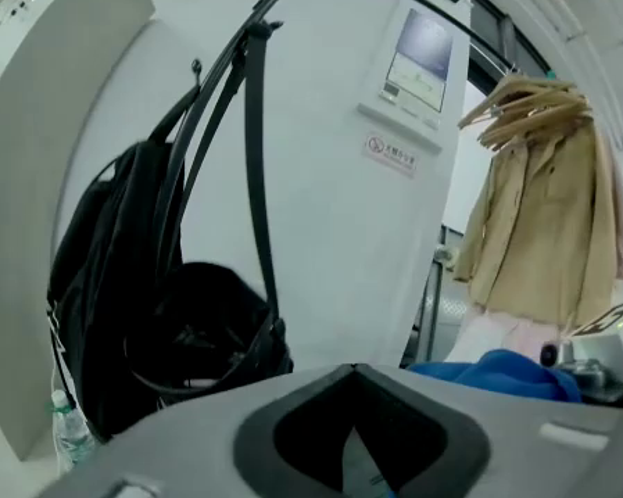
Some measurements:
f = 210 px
Input: Give the 3D distance separating point (250, 404) and the pole near (172, 178). [centimeters]
Output: 31.8 cm
Input: Is the camera closer to the pole near (172, 178) than to point (330, 158)? (Y/N)
Output: Y
Input: Taking depth into account, what's the distance between point (505, 101) and point (532, 257)? [centimeters]
Output: 56.4 cm
Input: Measure the straight-line distance from point (514, 158) to point (379, 149). [centimeters]
Output: 52.8 cm
Input: Given point (505, 101) and point (532, 257), return the one farther from the camera.
Output: point (505, 101)
Input: What distance separates point (514, 158) from the camera? [centimeters]
Output: 52.3 cm
Input: Which is farther from the spot the photo was taken from, point (250, 404) or point (364, 337)?
Output: point (364, 337)
Input: Given 30 cm, is point (379, 149) nearer the camera than that? (Y/N)
Output: N
